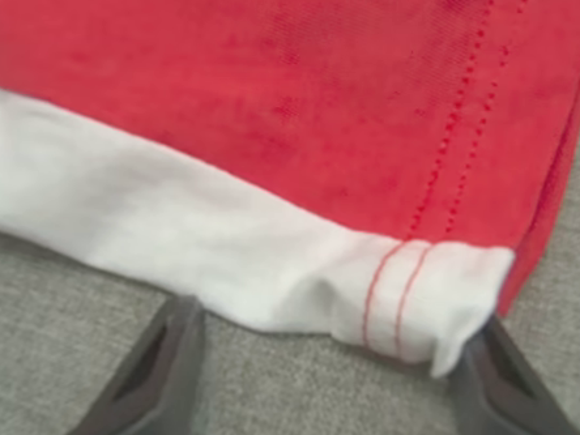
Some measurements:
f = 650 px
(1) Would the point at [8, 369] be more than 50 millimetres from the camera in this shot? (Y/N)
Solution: Y
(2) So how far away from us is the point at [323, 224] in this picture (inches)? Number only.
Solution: 4.2
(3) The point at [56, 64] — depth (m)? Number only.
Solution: 0.116
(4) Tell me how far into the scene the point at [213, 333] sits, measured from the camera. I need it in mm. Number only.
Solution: 106
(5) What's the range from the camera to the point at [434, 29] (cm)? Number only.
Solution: 11.4
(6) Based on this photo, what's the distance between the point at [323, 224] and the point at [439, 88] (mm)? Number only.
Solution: 32
